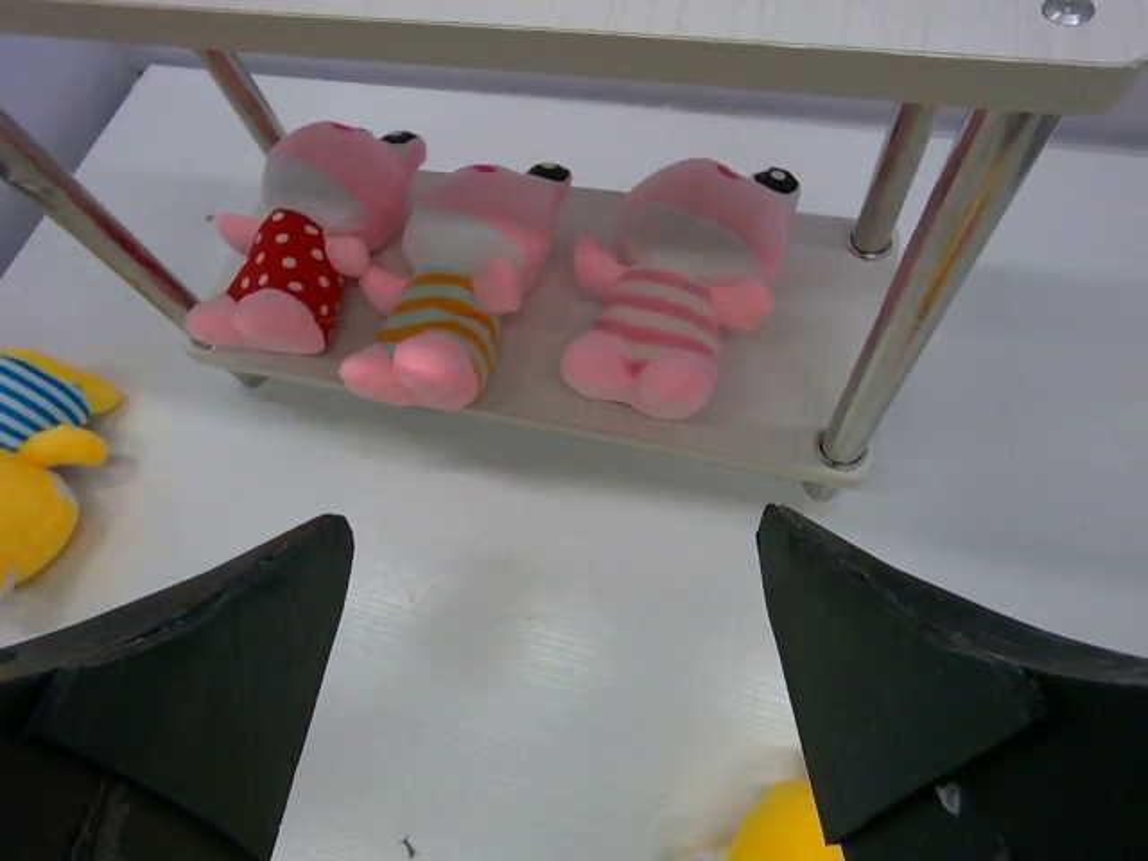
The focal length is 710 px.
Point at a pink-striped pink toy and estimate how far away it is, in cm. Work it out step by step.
Position in the image: (691, 268)
Endpoints: (645, 412), (700, 158)
Span in pixels = sqrt((700 - 645)**2 + (412 - 158)**2) = 260 px
Physical span ~ 15.7 cm
Distance from the camera = focal length * physical span / span in pixels = 710 * 15.7 / 260 = 42.9 cm
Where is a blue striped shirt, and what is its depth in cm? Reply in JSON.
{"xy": [38, 402], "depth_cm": 52.5}
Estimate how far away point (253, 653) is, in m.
0.104
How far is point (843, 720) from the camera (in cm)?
10.3
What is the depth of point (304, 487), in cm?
54.0
